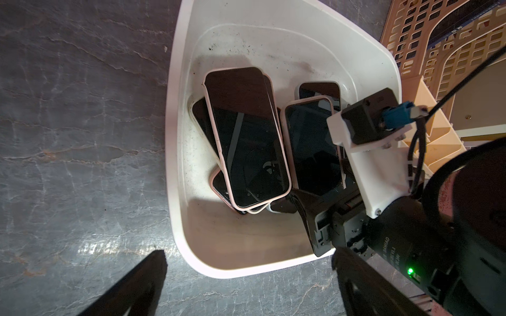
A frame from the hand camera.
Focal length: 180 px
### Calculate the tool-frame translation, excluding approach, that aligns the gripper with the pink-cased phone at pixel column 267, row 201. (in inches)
0.7 in to the right, then 1.8 in down

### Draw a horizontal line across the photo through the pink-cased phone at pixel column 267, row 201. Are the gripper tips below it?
yes

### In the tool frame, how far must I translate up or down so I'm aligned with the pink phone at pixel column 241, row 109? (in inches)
1.6 in up

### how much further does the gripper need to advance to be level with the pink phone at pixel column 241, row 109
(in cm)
approx. 14.1 cm

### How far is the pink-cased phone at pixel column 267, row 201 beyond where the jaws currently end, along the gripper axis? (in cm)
approx. 9.6 cm

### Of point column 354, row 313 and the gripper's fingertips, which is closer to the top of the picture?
the gripper's fingertips

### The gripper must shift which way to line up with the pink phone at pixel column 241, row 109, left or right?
left

